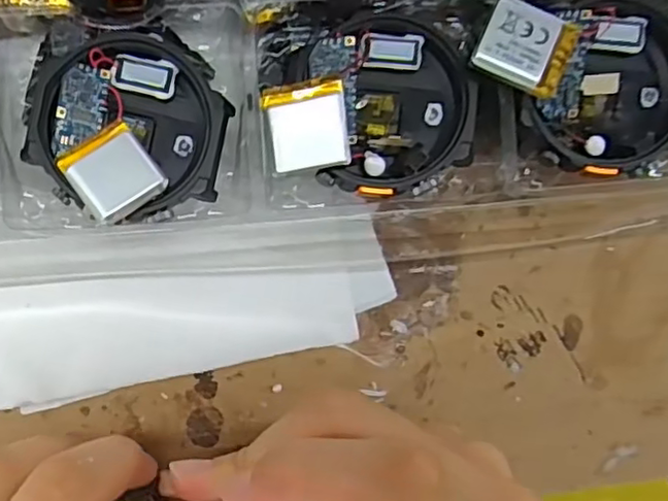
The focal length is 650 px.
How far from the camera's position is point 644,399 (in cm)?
23.5

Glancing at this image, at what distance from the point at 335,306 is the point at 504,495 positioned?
81 millimetres

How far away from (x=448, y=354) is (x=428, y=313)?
1.5 cm

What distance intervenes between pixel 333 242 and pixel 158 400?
0.248ft

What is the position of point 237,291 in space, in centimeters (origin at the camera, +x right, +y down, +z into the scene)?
(-3.1, 1.3, 20.4)

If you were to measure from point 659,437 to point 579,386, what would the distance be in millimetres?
31

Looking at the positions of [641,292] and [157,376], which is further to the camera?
[641,292]

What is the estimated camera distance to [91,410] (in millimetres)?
189

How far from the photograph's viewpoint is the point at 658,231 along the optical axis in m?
0.246

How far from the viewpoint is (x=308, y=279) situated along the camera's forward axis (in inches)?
8.31

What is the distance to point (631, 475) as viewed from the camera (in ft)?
0.752

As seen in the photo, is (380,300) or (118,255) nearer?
(118,255)

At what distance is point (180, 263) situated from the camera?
0.199m

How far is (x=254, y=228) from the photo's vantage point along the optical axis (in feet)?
0.680

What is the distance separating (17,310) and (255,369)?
3.05 inches

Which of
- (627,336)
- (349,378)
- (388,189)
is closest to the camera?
(388,189)

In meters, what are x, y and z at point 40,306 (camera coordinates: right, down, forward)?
(-0.090, 0.017, 0.187)

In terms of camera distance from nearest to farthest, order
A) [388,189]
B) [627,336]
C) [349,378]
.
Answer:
[388,189] → [349,378] → [627,336]

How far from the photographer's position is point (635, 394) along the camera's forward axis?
0.234 metres

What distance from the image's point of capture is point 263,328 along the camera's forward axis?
8.10 inches

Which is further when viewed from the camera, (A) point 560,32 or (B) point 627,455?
(B) point 627,455

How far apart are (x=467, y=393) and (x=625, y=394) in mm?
53

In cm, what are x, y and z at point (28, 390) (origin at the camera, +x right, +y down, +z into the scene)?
(-9.4, 4.3, 18.3)
